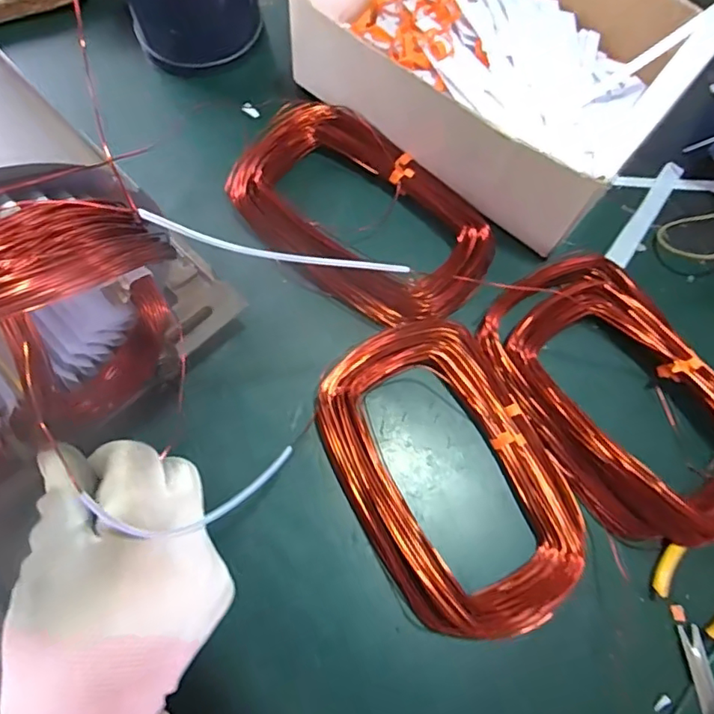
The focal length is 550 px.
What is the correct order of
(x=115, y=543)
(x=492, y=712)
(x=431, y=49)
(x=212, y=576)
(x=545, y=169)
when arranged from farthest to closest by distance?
1. (x=431, y=49)
2. (x=545, y=169)
3. (x=492, y=712)
4. (x=212, y=576)
5. (x=115, y=543)

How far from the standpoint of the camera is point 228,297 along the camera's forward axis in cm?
33.1

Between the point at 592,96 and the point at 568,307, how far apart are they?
164 mm

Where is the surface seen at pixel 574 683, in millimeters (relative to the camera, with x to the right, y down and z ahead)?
(116, 176, 298)

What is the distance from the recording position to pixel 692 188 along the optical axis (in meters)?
0.42

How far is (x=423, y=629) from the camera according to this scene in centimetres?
29.8

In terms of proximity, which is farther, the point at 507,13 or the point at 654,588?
the point at 507,13

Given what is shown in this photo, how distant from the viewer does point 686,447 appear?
0.34 m

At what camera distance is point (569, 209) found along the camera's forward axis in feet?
1.11

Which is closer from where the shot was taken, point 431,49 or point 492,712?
point 492,712

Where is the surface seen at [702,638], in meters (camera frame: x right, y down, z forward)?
(0.189, 0.155, 0.307)

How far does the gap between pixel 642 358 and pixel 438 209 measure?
168mm

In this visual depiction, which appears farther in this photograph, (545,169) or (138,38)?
(138,38)

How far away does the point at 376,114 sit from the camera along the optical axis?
39.5 centimetres

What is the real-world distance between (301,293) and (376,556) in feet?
0.56

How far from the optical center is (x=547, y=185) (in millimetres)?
337

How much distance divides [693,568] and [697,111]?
356 mm

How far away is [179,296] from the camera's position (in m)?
0.33

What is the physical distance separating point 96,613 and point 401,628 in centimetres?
16.8

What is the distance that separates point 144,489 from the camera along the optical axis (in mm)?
223

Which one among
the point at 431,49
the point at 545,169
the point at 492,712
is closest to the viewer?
the point at 492,712

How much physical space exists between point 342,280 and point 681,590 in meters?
0.27

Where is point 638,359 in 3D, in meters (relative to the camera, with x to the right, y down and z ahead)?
(0.183, 0.002, 0.367)
